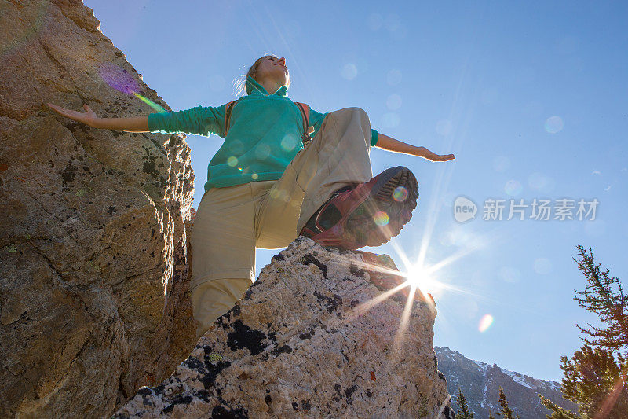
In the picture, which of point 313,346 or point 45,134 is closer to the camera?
point 313,346

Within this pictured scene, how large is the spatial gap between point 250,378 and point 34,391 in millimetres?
1445

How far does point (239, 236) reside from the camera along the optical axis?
3207mm

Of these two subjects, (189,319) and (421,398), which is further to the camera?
(189,319)

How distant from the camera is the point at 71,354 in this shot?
2.24m

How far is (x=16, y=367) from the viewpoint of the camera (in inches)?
81.1

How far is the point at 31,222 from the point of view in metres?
2.52

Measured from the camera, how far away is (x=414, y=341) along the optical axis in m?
1.93

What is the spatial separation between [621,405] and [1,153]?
2261cm

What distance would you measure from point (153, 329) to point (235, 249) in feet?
2.75

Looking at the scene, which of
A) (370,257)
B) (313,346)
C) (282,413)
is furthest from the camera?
(370,257)

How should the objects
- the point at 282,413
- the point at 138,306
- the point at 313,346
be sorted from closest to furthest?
1. the point at 282,413
2. the point at 313,346
3. the point at 138,306

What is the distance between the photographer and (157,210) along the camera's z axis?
3.00 metres

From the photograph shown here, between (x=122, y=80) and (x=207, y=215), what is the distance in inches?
69.0

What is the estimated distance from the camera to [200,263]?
3143mm

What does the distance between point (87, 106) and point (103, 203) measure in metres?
1.03

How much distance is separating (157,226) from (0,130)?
1.32m

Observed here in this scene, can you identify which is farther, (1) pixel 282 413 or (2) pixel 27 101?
(2) pixel 27 101

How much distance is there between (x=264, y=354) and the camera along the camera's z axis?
153 centimetres

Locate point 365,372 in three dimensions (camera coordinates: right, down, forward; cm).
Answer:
(22, 71, 168)

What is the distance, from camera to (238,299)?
297 centimetres

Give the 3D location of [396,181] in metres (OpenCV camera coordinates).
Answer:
(0.44, -0.15, 2.07)

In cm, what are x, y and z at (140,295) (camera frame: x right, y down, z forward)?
(-124, 61, 276)
